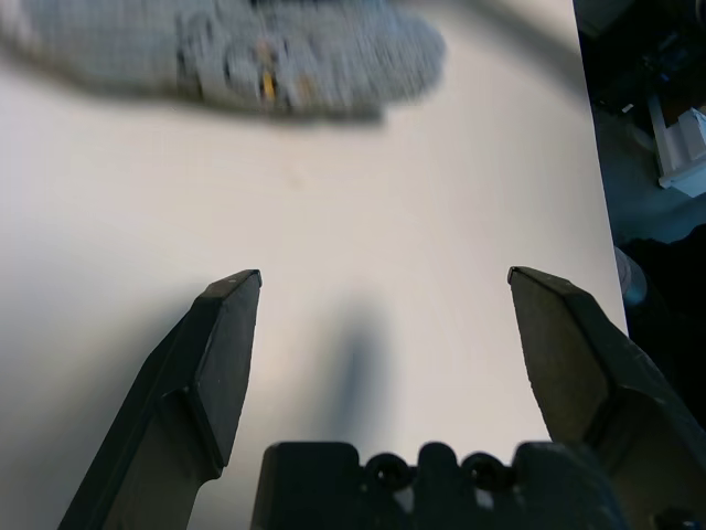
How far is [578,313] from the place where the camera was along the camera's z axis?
8.8 centimetres

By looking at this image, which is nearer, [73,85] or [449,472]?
[449,472]

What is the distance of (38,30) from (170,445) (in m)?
0.165

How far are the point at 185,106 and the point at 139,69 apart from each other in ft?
0.070

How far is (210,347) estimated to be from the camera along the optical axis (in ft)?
0.266

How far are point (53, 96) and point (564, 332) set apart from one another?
17.6 centimetres

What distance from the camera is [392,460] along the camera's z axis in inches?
2.38

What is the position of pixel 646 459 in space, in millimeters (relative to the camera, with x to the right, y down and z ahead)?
(47, 31, 69)

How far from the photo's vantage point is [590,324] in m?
0.085

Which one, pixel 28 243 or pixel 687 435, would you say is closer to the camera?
pixel 687 435

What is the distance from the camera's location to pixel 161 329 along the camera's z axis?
132 mm

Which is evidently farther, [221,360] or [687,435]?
[221,360]

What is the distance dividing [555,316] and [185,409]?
7.6 centimetres

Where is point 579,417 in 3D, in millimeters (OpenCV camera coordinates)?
(43, 29, 82)

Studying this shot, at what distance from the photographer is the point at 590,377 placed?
7.9 centimetres

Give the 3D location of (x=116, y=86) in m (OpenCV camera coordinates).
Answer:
(-0.089, -0.068, 0.162)

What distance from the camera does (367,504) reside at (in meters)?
0.055

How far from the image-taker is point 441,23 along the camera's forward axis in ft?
0.964

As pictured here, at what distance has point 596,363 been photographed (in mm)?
78

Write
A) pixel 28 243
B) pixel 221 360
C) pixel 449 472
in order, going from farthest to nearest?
pixel 28 243, pixel 221 360, pixel 449 472

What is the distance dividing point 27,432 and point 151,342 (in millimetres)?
36

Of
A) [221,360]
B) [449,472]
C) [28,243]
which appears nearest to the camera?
[449,472]

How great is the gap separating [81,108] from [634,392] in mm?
181
